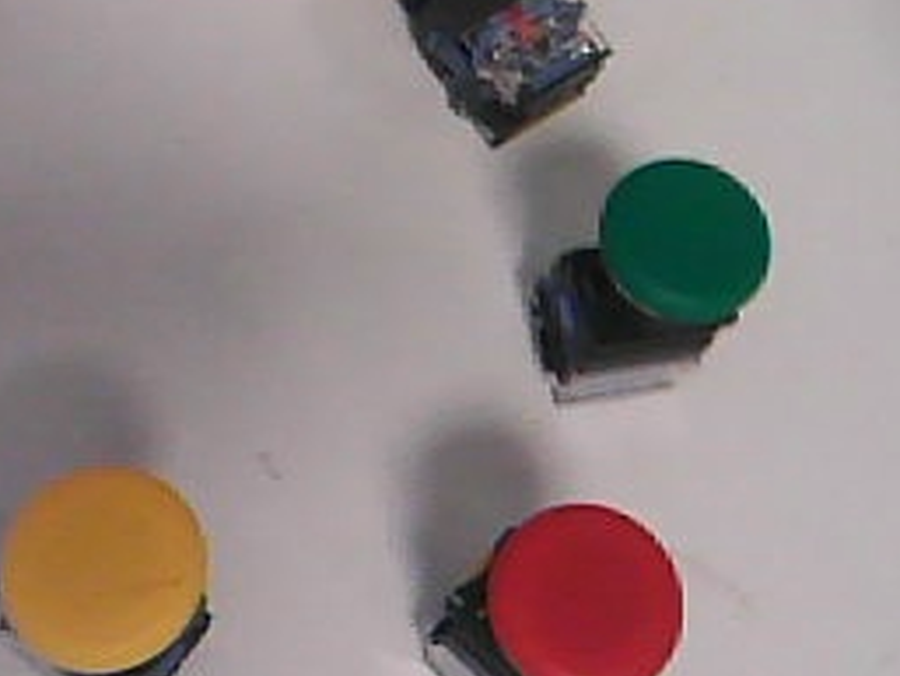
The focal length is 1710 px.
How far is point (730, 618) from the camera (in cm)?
41.7
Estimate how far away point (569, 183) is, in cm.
45.9
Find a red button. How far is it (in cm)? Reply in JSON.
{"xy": [586, 597], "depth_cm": 33.6}
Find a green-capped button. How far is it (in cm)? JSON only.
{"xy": [688, 229], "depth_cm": 37.4}
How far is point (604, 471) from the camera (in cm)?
42.7
